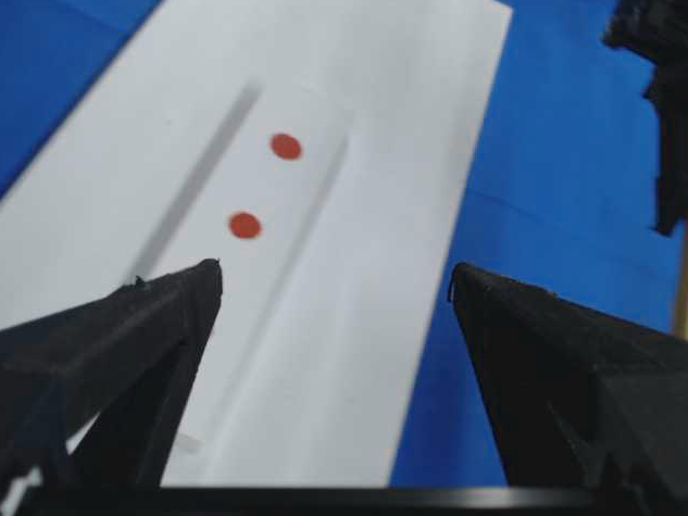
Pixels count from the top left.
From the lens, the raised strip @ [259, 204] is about 37 cm away.
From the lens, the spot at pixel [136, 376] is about 12 cm away.
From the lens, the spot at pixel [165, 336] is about 13 cm away.
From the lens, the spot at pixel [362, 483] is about 33 cm away.
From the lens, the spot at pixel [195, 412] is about 30 cm away.
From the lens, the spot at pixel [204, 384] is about 31 cm away.
